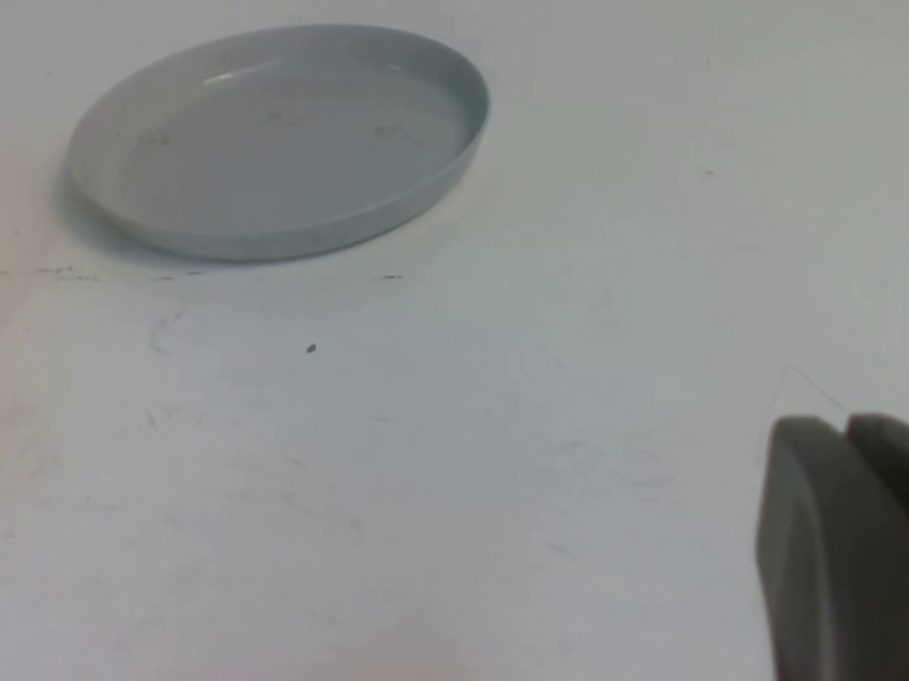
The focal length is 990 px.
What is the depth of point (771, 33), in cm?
52.0
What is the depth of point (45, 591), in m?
0.272
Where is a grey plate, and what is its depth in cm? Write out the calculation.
Pixel: (278, 141)
Edges: (69, 179), (490, 109)
Span in pixels = √((490 − 69)² + (179 − 109)²) = 427 px
Physical span ≈ 18.0 cm
Distance from the camera = focal length × physical span / span in pixels = 990 × 18.0 / 427 = 41.7 cm
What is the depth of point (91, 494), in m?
0.298
